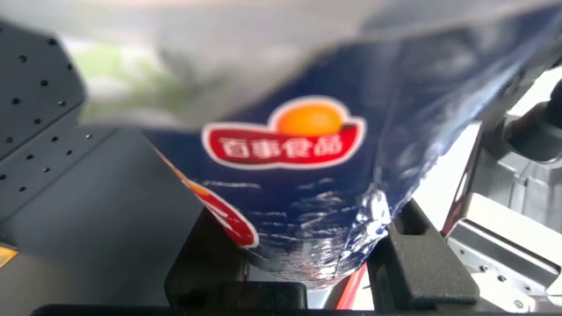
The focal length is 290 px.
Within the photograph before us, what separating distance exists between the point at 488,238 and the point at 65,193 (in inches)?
19.68

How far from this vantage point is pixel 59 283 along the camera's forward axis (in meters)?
0.240

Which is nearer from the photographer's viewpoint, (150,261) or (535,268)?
(150,261)

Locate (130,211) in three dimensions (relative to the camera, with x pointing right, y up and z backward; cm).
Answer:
(-14.7, -4.9, -27.9)

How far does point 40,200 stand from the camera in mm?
269

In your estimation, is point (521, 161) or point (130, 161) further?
point (521, 161)

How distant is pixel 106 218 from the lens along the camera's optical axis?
27.3 cm

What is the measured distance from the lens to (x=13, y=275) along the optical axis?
240 millimetres

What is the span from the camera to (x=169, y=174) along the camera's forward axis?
0.304 m

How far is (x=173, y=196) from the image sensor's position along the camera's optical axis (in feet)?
0.959

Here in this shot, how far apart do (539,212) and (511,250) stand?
0.281ft

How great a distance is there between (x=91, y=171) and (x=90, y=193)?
0.025 m

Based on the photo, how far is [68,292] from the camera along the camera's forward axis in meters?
0.237

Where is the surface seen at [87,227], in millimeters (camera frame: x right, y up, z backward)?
(-182, -62, -267)

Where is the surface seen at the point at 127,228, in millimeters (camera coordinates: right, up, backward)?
(-145, -63, -270)

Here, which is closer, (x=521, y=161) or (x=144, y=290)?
(x=144, y=290)

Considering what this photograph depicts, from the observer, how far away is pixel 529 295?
35.8 cm

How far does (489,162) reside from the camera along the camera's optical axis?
43.6cm

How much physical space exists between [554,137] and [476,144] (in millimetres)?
93

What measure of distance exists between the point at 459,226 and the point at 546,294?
122 millimetres

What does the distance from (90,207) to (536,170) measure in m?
0.590
